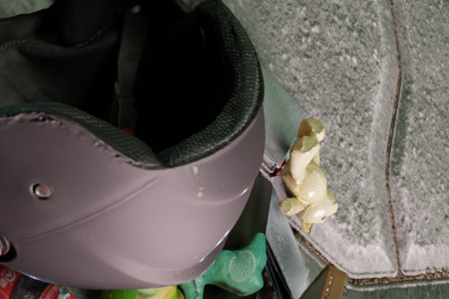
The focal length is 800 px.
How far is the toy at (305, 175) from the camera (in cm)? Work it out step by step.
Endpoints: (302, 119), (320, 222)
Physical size ≈ 11.8 cm
Size in pixels = sqrt((320 - 302)^2 + (222 - 119)^2) = 105 px
Depth = focal length * physical size / size in pixels = 800 * 11.8 / 105 = 89.9 cm
